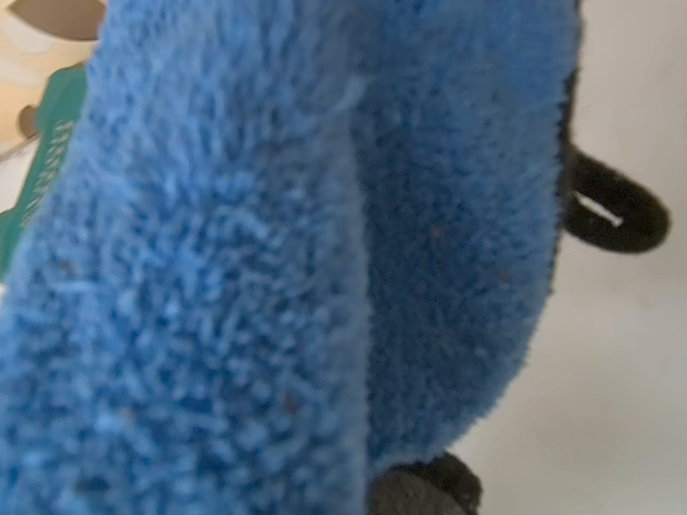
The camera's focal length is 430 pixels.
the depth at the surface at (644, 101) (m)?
roughly 0.245 m
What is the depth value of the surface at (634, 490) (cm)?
roughly 20.8 cm
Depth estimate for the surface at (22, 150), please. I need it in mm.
roughly 595 mm
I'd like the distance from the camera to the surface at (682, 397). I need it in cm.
roughly 20.9 cm
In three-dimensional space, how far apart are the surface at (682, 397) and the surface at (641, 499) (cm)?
roughly 4.4 cm
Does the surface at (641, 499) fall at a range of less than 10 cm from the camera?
no
